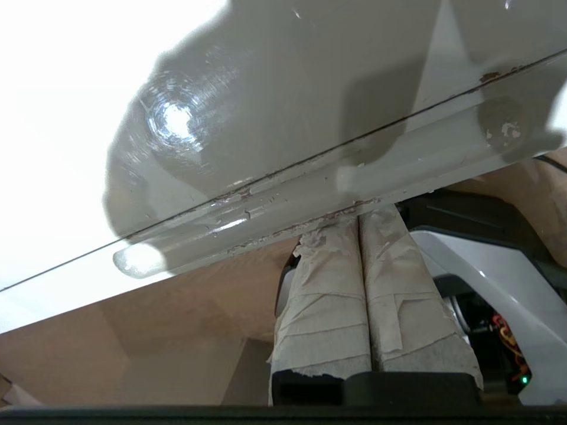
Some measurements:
distance from camera to the surface at (x=233, y=351) (inches)? Round it.
Answer:
45
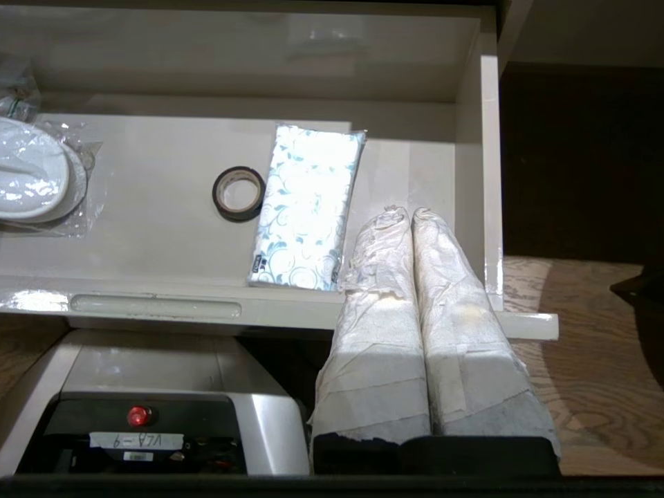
distance from camera to the surface at (x=1, y=251) (inches)? Round it.
Answer:
23
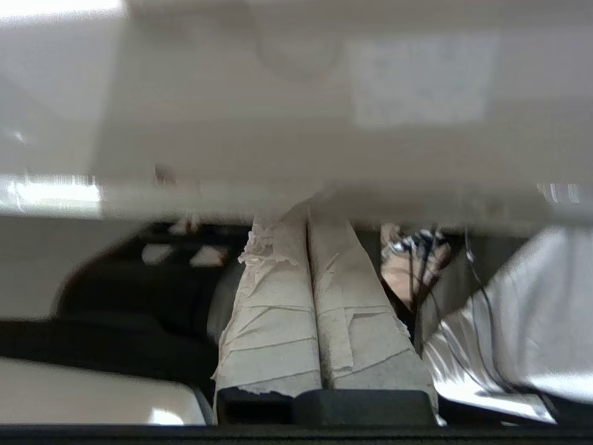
distance from camera to the surface at (x=44, y=371) (inches)? Round it.
Answer:
11
